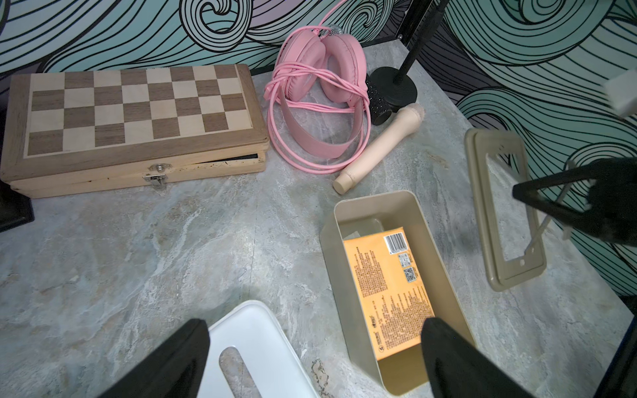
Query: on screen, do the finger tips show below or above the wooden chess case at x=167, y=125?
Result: Below.
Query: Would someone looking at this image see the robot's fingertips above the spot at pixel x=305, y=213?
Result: No.
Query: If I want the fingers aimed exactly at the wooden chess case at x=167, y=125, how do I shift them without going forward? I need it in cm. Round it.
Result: 19 cm to the left / 4 cm up.
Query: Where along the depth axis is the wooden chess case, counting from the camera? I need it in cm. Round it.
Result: 29 cm.
